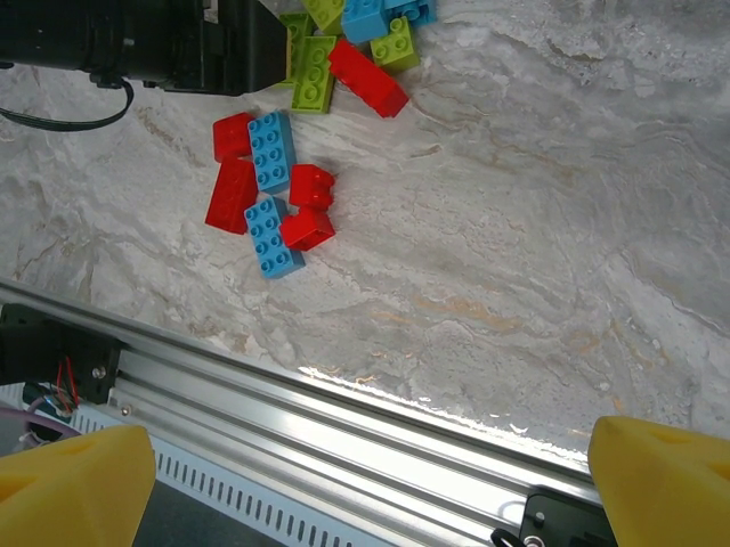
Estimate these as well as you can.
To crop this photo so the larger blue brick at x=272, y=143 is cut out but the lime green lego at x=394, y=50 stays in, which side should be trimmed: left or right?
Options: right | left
left
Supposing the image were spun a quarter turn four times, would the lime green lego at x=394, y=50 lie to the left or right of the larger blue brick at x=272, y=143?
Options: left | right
right
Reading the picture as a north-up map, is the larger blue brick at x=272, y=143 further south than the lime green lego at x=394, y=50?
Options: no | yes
yes
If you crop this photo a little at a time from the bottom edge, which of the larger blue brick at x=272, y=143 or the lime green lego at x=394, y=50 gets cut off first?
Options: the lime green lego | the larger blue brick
the larger blue brick
